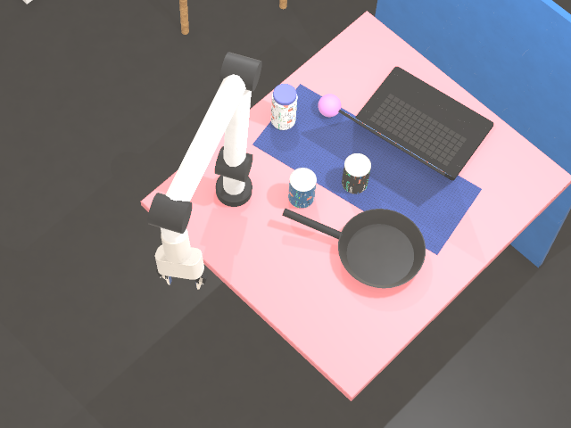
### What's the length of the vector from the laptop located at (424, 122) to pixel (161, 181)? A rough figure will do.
They're about 1.1 m apart.

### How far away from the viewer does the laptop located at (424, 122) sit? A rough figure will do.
Maybe 3.7 m.

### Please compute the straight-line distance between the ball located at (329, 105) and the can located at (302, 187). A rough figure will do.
About 0.3 m.

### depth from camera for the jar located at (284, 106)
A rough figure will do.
3.5 m from the camera.

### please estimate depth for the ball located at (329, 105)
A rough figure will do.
Maybe 3.6 m.

